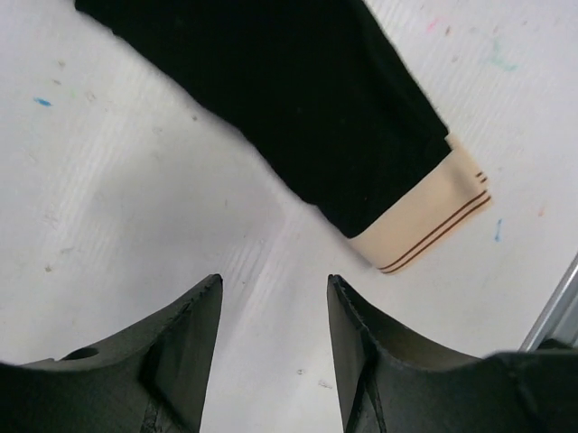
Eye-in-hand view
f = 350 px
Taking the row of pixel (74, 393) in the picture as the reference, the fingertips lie above it.
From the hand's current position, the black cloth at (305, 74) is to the right.
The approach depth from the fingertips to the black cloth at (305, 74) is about 8.6 cm.
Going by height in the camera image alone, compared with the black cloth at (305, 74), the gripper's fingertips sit lower.
